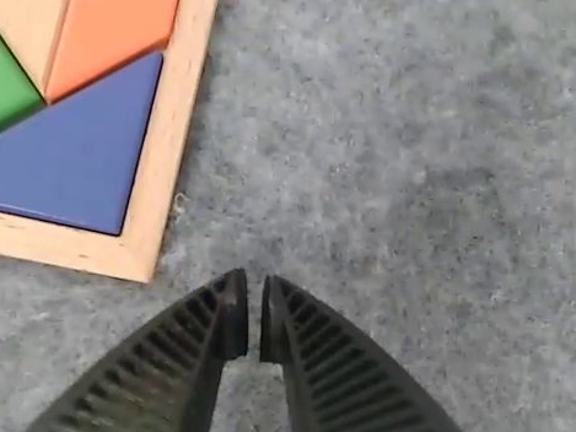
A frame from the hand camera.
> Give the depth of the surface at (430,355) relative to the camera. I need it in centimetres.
15.1 centimetres.
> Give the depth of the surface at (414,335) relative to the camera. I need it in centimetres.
15.1 centimetres.
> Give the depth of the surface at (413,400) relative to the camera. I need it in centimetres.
9.1 centimetres.
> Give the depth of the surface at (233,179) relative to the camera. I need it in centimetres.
14.9 centimetres.
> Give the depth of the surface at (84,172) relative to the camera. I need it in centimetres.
13.3 centimetres.
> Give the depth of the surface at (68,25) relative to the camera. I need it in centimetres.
13.5 centimetres.
